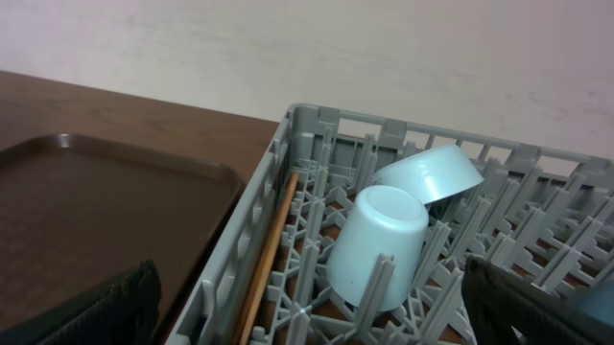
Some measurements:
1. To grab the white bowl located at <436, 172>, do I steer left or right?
right
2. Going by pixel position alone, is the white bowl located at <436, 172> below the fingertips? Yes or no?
no
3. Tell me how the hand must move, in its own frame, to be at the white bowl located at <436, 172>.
126 millimeters right, 55 millimeters down and 202 millimeters forward
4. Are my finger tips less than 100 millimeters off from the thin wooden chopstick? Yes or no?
no
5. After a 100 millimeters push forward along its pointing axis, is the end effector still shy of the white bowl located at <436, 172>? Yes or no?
yes
